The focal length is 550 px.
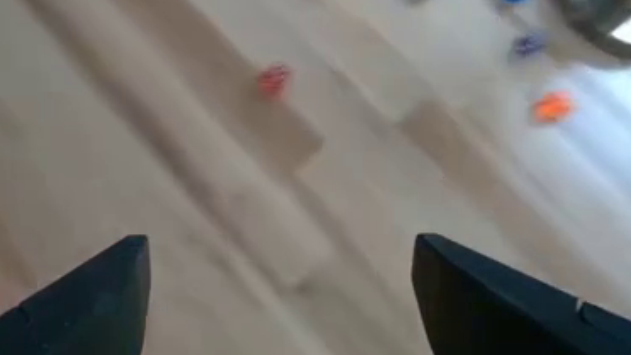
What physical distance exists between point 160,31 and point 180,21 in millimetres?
16

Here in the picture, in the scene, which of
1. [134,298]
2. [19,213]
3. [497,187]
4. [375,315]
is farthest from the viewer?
[497,187]

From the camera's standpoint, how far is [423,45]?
0.397 metres

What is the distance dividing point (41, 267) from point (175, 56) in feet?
0.494

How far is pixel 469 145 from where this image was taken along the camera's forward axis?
0.378 meters

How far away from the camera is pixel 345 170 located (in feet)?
1.134

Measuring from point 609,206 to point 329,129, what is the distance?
0.632ft

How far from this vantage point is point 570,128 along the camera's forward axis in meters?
0.406

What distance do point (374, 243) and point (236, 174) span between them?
0.297 feet

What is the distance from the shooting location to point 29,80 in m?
0.307

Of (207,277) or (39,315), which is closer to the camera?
(39,315)

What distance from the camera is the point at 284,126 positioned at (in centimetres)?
34.4

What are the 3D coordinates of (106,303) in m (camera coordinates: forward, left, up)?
(0.076, 0.030, -0.018)

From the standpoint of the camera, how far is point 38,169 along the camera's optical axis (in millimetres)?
291

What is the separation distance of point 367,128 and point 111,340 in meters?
0.293

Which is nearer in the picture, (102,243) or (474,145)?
(102,243)

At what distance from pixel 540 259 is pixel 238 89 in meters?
0.214

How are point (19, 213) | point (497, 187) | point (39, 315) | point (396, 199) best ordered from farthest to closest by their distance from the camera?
point (497, 187), point (396, 199), point (19, 213), point (39, 315)

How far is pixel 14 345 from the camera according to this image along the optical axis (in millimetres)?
60

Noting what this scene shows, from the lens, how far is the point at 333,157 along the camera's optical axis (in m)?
0.347

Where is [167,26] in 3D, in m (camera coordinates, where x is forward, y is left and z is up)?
(0.346, 0.096, 0.098)

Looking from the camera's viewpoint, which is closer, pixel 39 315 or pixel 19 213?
pixel 39 315

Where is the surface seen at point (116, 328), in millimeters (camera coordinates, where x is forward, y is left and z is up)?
(81, 30, -23)
